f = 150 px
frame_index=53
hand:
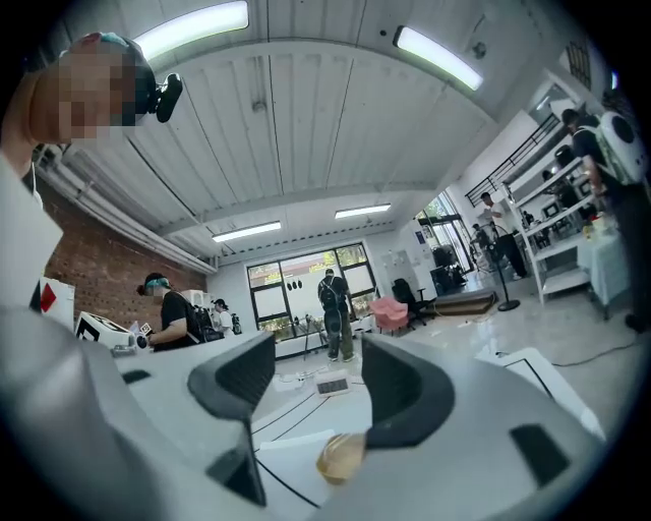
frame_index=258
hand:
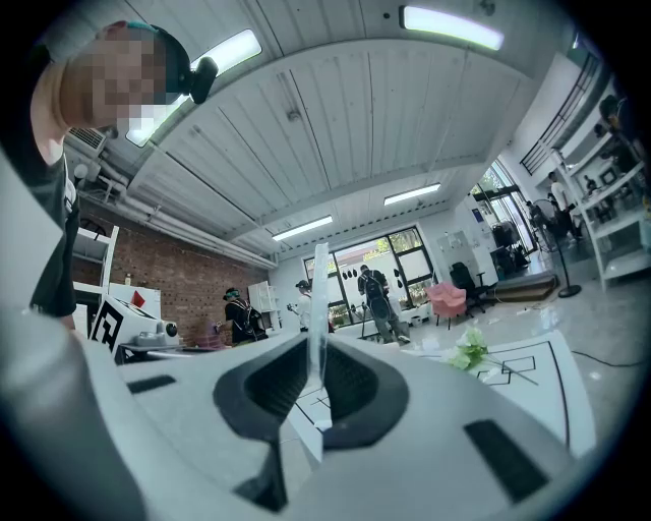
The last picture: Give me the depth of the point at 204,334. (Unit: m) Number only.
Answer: 1.94
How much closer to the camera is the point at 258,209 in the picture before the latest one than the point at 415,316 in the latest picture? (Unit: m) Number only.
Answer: 0.86
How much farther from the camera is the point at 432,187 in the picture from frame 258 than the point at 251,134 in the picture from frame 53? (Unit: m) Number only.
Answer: 1.03
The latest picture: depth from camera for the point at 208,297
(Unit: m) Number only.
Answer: 2.26
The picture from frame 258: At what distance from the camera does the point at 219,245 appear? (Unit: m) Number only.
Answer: 2.54
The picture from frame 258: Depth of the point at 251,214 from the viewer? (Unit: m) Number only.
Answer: 2.63
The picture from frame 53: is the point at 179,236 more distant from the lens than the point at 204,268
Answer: nope
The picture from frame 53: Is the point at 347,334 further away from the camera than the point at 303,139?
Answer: yep
